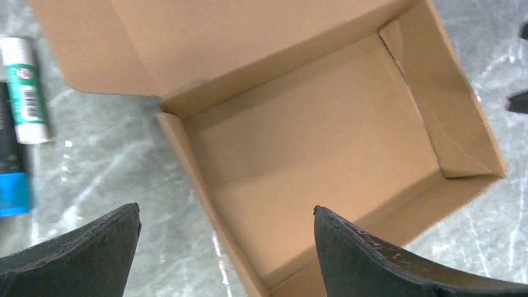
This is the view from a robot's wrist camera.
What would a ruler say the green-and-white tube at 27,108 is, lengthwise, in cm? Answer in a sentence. The estimated length of the green-and-white tube at 27,108 is 8.5 cm.
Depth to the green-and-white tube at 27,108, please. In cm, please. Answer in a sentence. The estimated depth of the green-and-white tube at 27,108 from the camera is 24.1 cm.
